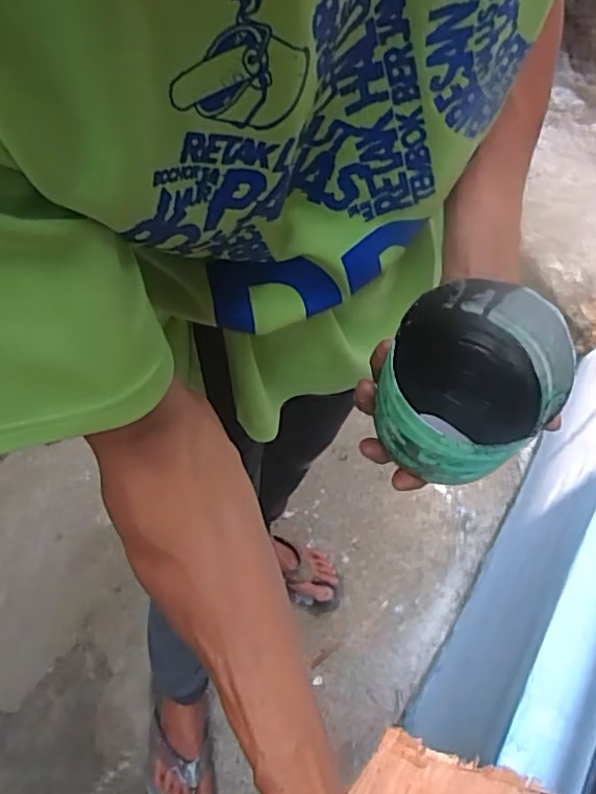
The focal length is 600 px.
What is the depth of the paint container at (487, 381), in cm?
36.7
